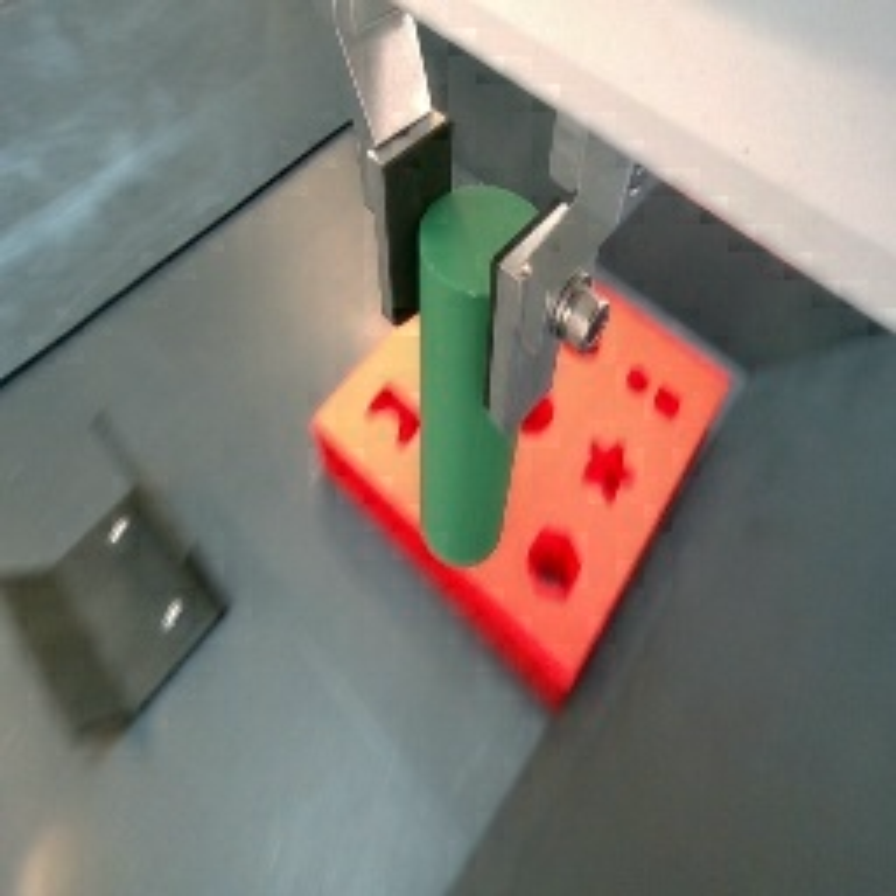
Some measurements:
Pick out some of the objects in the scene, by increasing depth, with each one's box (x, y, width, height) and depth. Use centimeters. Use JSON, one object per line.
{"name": "metal angle bracket", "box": [0, 420, 228, 315], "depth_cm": 39.1}
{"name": "red shape sorter block", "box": [312, 294, 420, 410], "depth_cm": 39.2}

